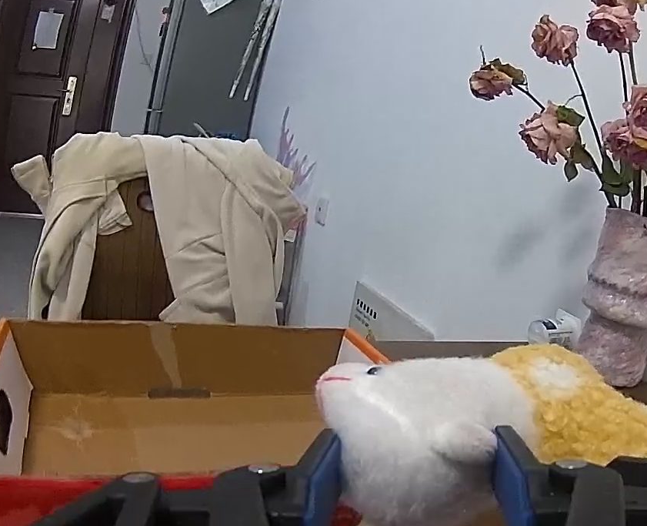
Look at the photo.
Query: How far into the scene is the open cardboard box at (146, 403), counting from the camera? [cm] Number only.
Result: 48.2
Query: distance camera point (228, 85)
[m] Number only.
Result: 2.932
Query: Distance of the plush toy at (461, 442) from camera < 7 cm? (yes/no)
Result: no
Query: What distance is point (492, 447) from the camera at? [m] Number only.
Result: 0.129
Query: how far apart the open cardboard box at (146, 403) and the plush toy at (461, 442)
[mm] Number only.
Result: 409
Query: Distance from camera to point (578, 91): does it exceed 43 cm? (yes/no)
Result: yes
